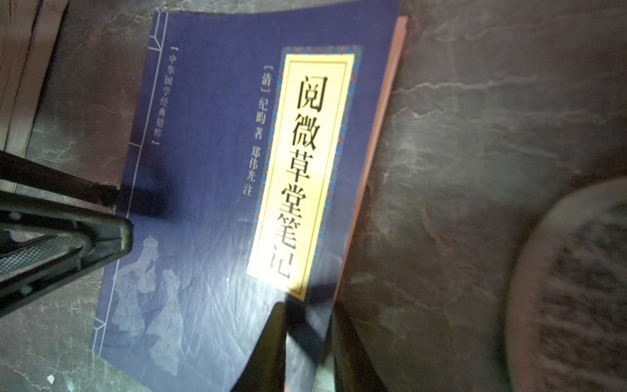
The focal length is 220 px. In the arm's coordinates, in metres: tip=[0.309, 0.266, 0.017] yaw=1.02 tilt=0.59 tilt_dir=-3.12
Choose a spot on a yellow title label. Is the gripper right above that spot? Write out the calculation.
Yellow title label: at (316, 75)
Where the gripper would land: (311, 318)
Error right in the image ≈ 0.005 m
Error up in the image ≈ 0.096 m
Image right, in the arm's axes = (cos(yaw), sin(yaw)) = (cos(1.02), sin(1.02)) = (0.523, 0.852)
Image up, in the arm's axes = (-sin(yaw), cos(yaw)) = (-0.852, 0.523)
Move = error right · image right + error up · image up = 0.005 · (0.523, 0.852) + 0.096 · (-0.852, 0.523) = (-0.079, 0.054) m
Target = tip + move = (0.309, 0.266) + (-0.079, 0.054) = (0.230, 0.320) m
Distance to move = √((-0.079)² + 0.054²) = 0.096 m
Lined up (within 0.02 m)? 0.096 ≥ 0.02, so no
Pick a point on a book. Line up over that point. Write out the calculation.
Book: at (264, 94)
Where the gripper would land: (311, 318)
Error right in the image ≈ -0.021 m
Error up in the image ≈ 0.093 m
Image right, in the arm's axes = (cos(yaw), sin(yaw)) = (cos(1.02), sin(1.02)) = (0.523, 0.852)
Image up, in the arm's axes = (-sin(yaw), cos(yaw)) = (-0.852, 0.523)
Move = error right · image right + error up · image up = -0.021 · (0.523, 0.852) + 0.093 · (-0.852, 0.523) = (-0.090, 0.031) m
Target = tip + move = (0.309, 0.266) + (-0.090, 0.031) = (0.219, 0.297) m
Distance to move = √((-0.090)² + 0.031²) = 0.095 m
Lined up already (within 0.02 m)? 0.095 ≥ 0.02, so no
